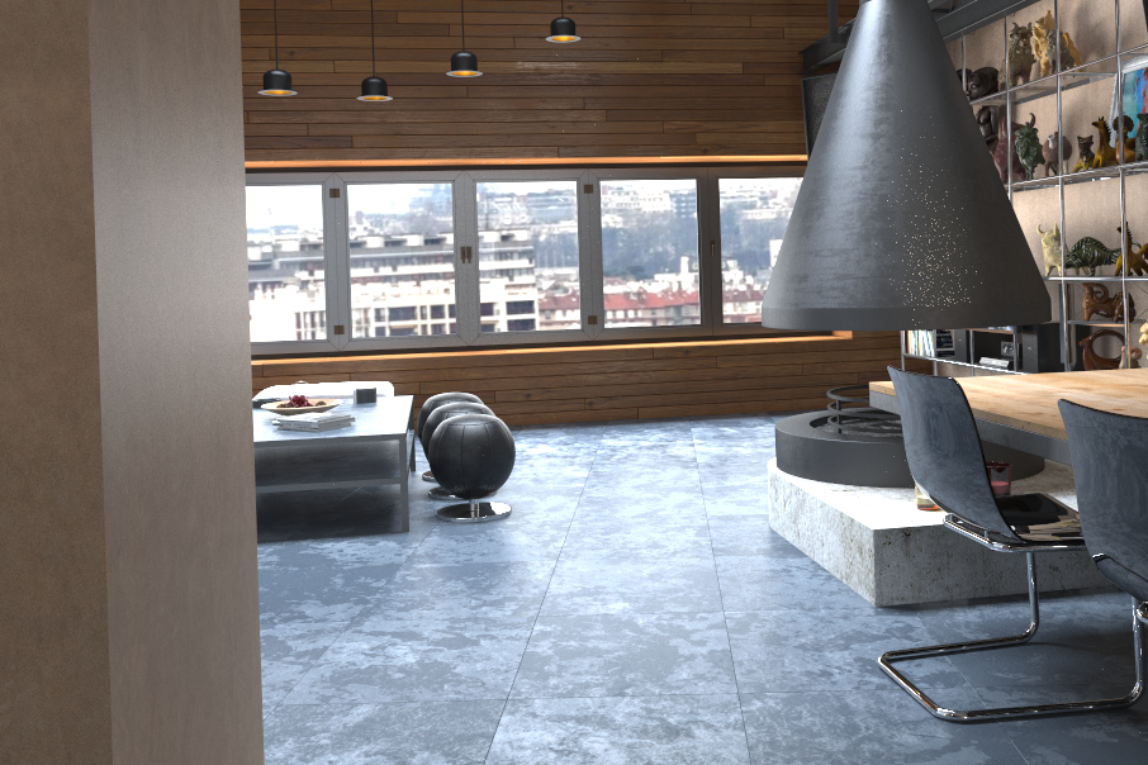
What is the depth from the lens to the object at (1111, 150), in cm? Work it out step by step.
Opposite edges: (1102, 116), (1102, 167)
Real span parallel to the image plane ≈ 27.0 cm
Apparent span = 167 - 116 = 51 px
Focal length ≈ 1120 px
Distance from the camera = focal length × real span / apparent span = 1120 × 27.0 / 51 = 592.9 cm
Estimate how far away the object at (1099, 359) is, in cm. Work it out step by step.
Opposite edges: (1079, 345), (1123, 345)
Real span parallel to the image plane ≈ 23.7 cm
Apparent span = 1123 - 1079 = 44 px
Distance from the camera = focal length × real span / apparent span = 1120 × 23.7 / 44 = 603.3 cm
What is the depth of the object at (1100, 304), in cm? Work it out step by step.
Opposite edges: (1087, 282), (1087, 321)
Real span parallel to the image plane ≈ 21.2 cm
Apparent span = 321 - 282 = 39 px
Distance from the camera = focal length × real span / apparent span = 1120 × 21.2 / 39 = 608.8 cm
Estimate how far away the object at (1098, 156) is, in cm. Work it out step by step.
Opposite edges: (1076, 163), (1118, 162)
Real span parallel to the image plane ≈ 23.0 cm
Apparent span = √((1118 - 1076)² + (163 - 162)²) = 42 px
Distance from the camera = focal length × real span / apparent span = 1120 × 23.0 / 42 = 613.3 cm
